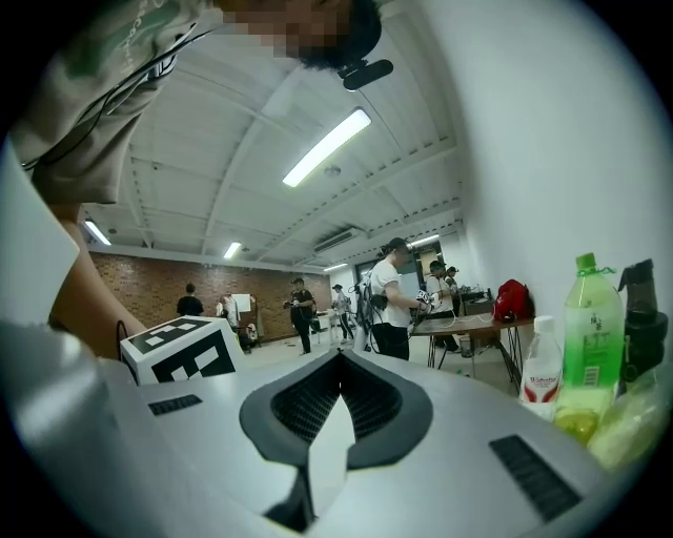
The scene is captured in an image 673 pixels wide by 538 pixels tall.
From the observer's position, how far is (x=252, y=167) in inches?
68.41

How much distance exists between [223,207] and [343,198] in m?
2.149

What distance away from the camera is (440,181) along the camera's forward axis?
2387mm

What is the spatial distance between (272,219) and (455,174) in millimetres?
3614

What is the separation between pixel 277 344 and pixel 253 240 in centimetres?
296.7

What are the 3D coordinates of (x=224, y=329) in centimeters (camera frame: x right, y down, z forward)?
(-7.7, 3.9, 8.9)

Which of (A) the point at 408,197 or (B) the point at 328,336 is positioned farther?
(B) the point at 328,336

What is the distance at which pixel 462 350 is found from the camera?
187.7cm

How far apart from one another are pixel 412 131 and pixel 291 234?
299.9cm

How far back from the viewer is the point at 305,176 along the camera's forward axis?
1601 mm

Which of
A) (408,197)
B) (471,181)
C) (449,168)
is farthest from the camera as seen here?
(408,197)

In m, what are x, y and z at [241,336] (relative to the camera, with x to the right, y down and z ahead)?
(-2.616, 1.722, 3.621)

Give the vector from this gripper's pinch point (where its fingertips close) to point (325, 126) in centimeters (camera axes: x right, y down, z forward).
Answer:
(-15.9, -166.8, 128.7)

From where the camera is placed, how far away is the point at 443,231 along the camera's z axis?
4020mm

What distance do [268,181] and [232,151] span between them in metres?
0.671

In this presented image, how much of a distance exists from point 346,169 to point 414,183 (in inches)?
50.99

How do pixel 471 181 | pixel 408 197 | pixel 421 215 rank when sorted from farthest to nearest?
pixel 421 215 > pixel 408 197 > pixel 471 181

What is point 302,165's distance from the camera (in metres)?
1.456

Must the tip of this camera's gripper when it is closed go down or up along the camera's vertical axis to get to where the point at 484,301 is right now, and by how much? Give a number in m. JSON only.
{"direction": "down", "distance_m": 0.385}

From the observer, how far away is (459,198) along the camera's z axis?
2.876 metres

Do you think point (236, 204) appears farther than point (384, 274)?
Yes

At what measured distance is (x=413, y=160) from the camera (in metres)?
1.820

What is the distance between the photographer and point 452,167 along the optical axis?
2.027m

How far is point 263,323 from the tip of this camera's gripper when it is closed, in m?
5.125

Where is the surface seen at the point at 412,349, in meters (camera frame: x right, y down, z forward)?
(1.347, 1.450, 2.634)

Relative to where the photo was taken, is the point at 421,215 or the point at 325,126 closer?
the point at 325,126

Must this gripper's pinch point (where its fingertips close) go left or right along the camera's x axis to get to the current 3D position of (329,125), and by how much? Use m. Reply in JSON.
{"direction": "left", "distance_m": 0.112}
